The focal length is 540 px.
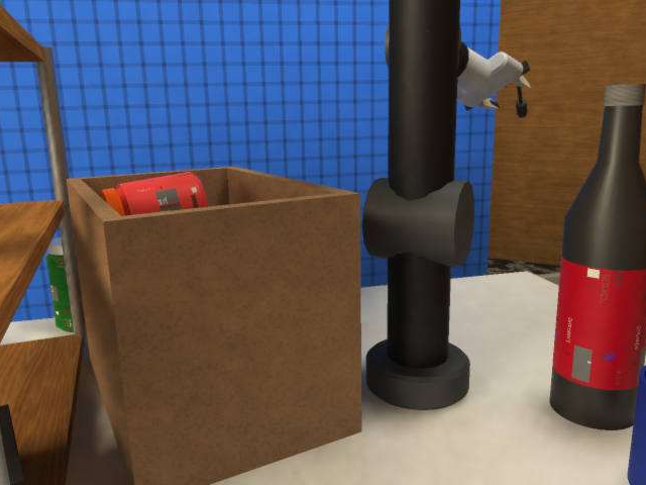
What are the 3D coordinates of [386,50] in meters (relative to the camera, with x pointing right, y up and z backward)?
(0.089, 0.274, -0.775)

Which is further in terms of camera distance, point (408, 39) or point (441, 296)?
point (441, 296)

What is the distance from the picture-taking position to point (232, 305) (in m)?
0.410

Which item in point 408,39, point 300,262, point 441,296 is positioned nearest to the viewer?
point 300,262

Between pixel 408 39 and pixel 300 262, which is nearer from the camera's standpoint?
pixel 300 262

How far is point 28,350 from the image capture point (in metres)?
0.649

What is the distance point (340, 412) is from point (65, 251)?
15.89 inches

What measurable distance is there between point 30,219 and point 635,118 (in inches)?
21.86

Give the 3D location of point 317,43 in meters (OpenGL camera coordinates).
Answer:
(-0.010, 0.346, -0.948)

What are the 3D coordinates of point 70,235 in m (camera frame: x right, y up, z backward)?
(-0.310, 0.008, -0.658)

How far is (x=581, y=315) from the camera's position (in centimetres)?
48.4

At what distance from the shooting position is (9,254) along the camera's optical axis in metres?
0.394

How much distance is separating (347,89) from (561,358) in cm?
63.0

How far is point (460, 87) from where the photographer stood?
86.5 cm

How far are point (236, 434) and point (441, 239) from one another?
0.243 m

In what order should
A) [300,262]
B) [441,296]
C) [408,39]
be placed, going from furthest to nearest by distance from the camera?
[441,296], [408,39], [300,262]

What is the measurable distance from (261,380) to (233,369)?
0.091ft

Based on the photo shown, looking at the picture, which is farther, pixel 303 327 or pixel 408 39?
pixel 408 39

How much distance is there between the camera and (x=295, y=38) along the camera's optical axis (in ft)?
3.073

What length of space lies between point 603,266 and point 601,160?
0.300ft

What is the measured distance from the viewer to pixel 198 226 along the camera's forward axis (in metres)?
0.385

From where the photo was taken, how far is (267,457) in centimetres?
45.3

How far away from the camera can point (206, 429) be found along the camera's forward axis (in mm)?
420
